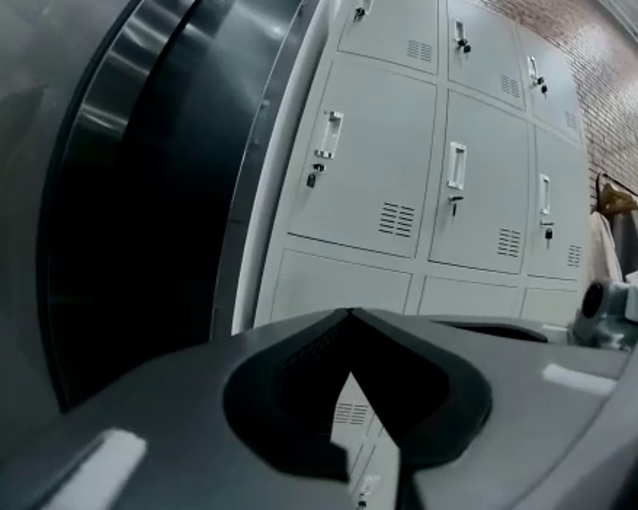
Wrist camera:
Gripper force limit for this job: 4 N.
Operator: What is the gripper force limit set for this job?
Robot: The gripper force limit is 4 N.
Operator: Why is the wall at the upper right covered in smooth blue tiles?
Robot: The wall at the upper right isn't covered in blue tiles; it has a brownish brick pattern.
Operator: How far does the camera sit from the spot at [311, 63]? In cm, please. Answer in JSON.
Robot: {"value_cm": 37.5}
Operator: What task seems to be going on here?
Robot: Possibly approaching or opening a locker
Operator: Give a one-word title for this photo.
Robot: Lockers
